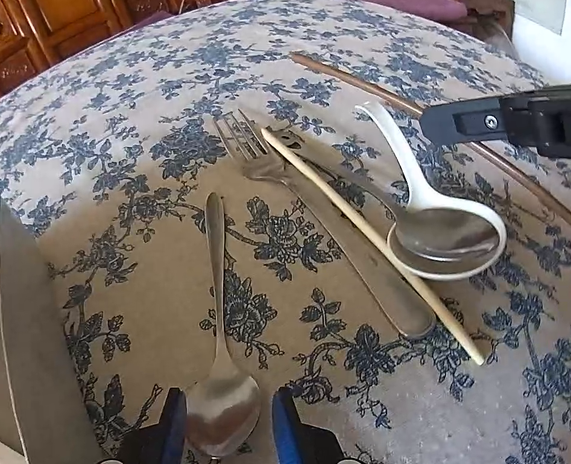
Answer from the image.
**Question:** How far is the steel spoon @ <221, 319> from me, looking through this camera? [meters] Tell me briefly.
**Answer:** 0.153 m.

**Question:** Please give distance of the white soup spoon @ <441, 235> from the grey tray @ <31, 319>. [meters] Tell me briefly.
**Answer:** Looks like 0.175 m.

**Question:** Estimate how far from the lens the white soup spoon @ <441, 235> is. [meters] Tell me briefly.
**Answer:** Around 0.149 m.

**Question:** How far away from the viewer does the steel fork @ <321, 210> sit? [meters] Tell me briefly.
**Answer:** I'd estimate 0.194 m.

